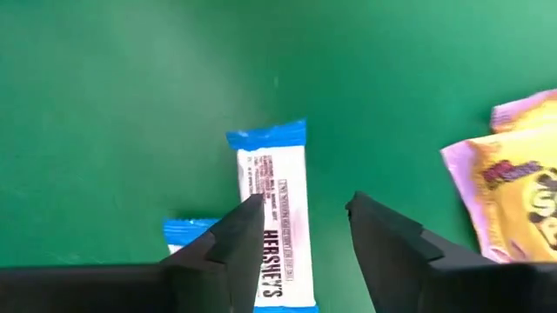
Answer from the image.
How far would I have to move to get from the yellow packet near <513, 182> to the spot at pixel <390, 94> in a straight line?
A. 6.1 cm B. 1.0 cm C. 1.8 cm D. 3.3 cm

A. 6.1 cm

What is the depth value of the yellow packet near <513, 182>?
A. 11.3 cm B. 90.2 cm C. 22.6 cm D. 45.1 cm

A. 11.3 cm

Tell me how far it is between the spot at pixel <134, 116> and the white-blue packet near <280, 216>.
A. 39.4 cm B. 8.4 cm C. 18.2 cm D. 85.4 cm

B. 8.4 cm

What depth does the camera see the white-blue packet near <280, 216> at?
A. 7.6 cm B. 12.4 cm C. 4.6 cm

B. 12.4 cm

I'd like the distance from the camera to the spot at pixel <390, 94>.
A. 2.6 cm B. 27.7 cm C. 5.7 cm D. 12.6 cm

D. 12.6 cm

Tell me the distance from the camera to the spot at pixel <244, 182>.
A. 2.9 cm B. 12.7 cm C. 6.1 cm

B. 12.7 cm

